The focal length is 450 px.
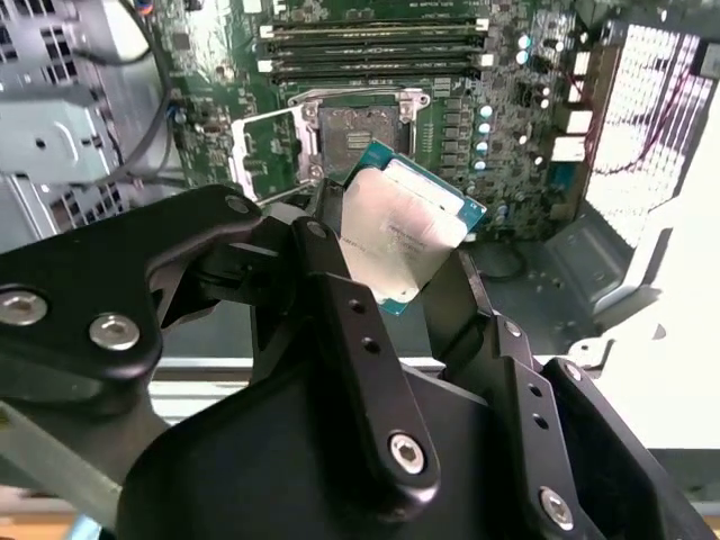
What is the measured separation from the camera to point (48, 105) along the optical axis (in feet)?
0.828

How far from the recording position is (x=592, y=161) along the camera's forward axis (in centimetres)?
30.9

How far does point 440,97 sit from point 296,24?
0.112 m

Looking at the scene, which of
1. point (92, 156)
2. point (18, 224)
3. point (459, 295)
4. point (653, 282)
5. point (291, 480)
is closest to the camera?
point (291, 480)

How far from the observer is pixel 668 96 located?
0.218 m

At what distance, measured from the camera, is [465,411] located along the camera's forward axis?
89 mm

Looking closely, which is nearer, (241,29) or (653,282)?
(653,282)

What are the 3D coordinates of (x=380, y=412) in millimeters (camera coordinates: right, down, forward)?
(3, 22, 68)

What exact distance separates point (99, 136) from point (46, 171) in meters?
0.043

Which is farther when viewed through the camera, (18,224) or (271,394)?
(18,224)

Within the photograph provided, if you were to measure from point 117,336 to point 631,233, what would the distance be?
0.280 m

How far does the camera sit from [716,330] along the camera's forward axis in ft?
0.827

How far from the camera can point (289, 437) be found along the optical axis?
6.6 cm

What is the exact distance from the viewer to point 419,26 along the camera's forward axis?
297 mm

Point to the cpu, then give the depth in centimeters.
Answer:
(402, 223), 15.2 centimeters

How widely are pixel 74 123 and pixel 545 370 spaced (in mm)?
280

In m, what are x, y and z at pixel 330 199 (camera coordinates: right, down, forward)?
(-0.009, -0.021, 0.139)

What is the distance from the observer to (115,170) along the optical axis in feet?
0.926
